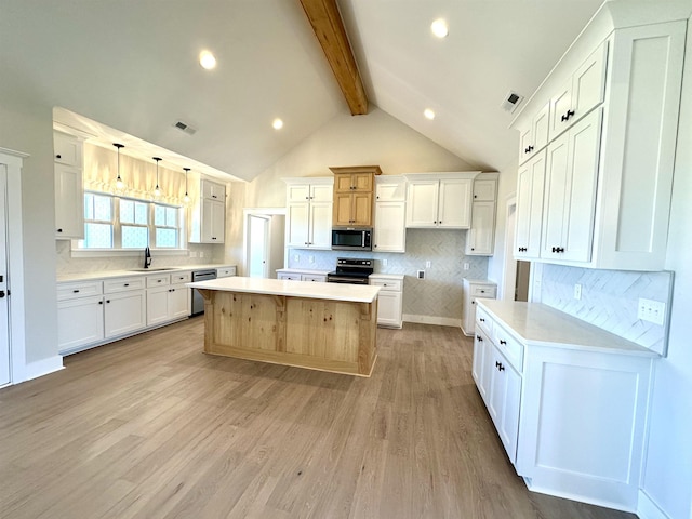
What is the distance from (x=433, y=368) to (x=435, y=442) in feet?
4.19

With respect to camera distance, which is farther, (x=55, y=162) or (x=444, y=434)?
(x=55, y=162)

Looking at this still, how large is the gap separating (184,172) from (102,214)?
164 centimetres

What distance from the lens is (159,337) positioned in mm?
3988

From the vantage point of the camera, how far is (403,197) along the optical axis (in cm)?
476

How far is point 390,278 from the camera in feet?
15.3

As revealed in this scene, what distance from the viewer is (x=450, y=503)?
154 cm

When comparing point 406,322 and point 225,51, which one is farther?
point 406,322

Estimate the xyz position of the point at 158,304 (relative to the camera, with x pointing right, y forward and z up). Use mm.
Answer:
(-2933, 4367, -701)

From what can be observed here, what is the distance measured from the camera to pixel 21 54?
7.54 ft

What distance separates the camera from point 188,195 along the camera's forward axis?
17.8ft

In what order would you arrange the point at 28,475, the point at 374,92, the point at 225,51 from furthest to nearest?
the point at 374,92 > the point at 225,51 > the point at 28,475

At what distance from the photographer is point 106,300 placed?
3611mm

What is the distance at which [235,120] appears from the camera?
4.23 metres

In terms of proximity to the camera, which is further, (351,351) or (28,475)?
(351,351)

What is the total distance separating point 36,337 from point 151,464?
7.33 feet

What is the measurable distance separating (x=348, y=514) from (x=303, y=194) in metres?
4.66

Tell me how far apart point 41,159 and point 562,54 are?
457cm

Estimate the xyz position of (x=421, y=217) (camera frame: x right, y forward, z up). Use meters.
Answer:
(1.26, 4.69, 0.70)

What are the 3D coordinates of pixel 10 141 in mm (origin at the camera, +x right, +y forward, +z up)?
(-3056, 2543, 1078)

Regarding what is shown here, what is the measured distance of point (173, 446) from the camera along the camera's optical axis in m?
1.91

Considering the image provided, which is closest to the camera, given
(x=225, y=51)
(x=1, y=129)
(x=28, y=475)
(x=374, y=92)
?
(x=28, y=475)

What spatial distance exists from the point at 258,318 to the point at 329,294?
105 centimetres
